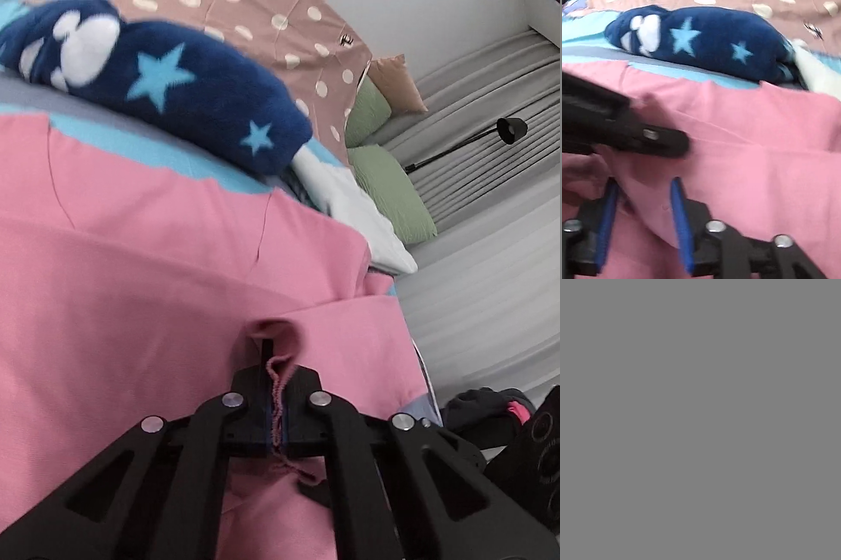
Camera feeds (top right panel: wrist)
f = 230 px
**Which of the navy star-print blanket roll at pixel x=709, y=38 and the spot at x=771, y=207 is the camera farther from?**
The navy star-print blanket roll at pixel x=709, y=38

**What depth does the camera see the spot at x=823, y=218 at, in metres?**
Roughly 0.122 metres

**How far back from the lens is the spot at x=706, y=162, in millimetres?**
Roughly 159 millimetres

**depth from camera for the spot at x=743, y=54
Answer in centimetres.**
Roughly 25.5 centimetres

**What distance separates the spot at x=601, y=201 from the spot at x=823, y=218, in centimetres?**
Roughly 12.9 centimetres

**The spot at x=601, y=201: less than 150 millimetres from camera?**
Yes

